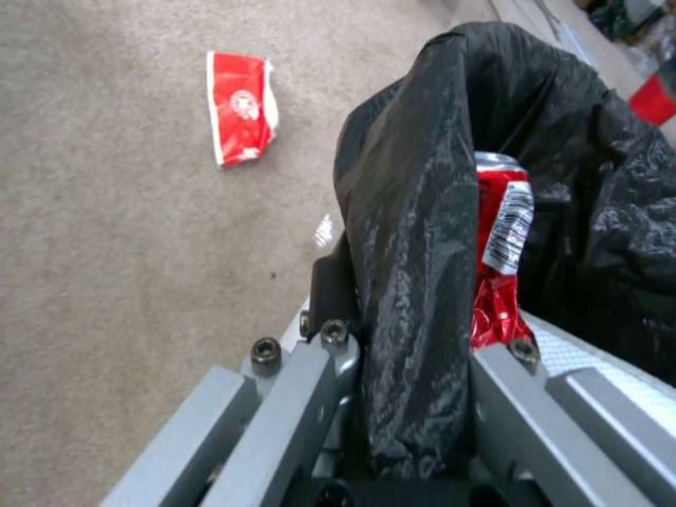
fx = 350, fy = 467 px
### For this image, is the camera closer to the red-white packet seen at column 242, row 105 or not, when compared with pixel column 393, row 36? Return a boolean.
True

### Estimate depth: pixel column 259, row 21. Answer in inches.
Its depth is about 25.5 inches.

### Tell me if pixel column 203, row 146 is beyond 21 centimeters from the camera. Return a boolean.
True

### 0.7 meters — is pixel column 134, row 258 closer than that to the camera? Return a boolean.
True

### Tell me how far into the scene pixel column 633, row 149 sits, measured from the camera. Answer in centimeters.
17.7 centimeters or so.

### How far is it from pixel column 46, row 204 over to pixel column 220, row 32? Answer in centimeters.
They're about 35.1 centimeters apart.

